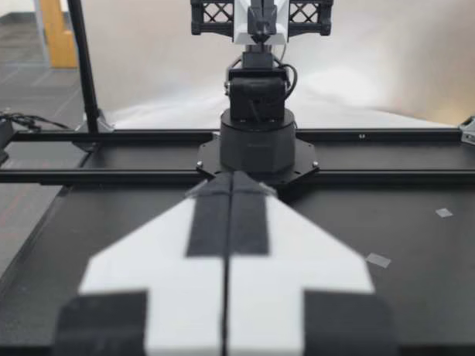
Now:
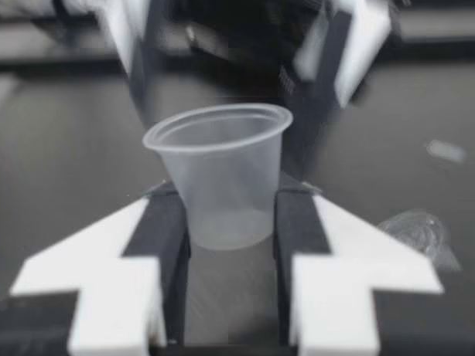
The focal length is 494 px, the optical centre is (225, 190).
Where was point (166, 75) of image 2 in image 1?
[177, 186]
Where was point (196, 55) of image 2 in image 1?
[200, 172]
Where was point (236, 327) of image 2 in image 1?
out of view
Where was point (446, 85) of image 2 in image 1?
[383, 203]
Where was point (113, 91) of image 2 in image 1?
[137, 198]
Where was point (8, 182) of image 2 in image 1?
[66, 270]
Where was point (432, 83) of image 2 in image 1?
[374, 200]
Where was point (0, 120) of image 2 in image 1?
[52, 220]
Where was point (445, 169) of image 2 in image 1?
[376, 269]
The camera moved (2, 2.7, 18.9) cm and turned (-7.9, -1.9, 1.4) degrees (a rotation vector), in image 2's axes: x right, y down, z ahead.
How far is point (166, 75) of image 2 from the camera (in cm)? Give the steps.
In image 1: (177, 186)
Lens distortion: small
Corrected for the turn = (177, 186) rotated by (7.9, 1.9, -1.4) degrees = (192, 118)
Disparity in y = 118 − 75 = 43 px
Pixels from centre = 118 − 190 = -72 px
Depth = (focal length × move down − pixels from centre × move ahead) ÷ disparity = (494 × 2.7 − (-72) × 18.9) ÷ 43 = (1333.8 − (-1360.8)) ÷ 43 = 2694.6 ÷ 43 = 62.7 cm
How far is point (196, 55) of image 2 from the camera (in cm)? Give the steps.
In image 1: (200, 172)
Lens distortion: small
Corrected for the turn = (200, 172) rotated by (7.9, 1.9, -1.4) degrees = (215, 104)
Disparity in y = 104 − 55 = 49 px
Pixels from centre = 104 − 190 = -86 px
Depth = (focal length × move down − pixels from centre × move ahead) ÷ disparity = (494 × 2.7 − (-86) × 18.9) ÷ 49 = (1333.8 − (-1625.4)) ÷ 49 = 2959.2 ÷ 49 = 60.4 cm
